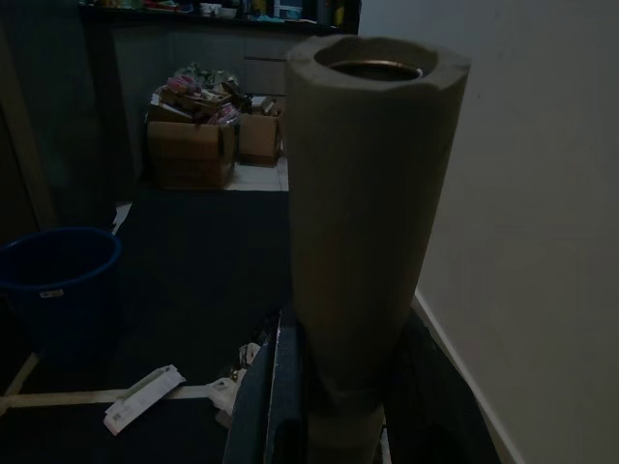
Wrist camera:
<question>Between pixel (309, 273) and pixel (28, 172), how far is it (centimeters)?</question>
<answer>119.3 centimeters</answer>
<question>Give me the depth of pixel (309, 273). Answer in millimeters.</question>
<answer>68 millimeters</answer>
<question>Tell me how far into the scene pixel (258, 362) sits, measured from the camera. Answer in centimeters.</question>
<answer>7.5 centimeters</answer>
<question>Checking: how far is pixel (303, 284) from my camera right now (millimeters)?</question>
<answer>71 millimeters</answer>
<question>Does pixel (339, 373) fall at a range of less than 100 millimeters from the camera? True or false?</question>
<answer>true</answer>
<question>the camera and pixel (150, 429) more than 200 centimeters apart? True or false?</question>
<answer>false</answer>
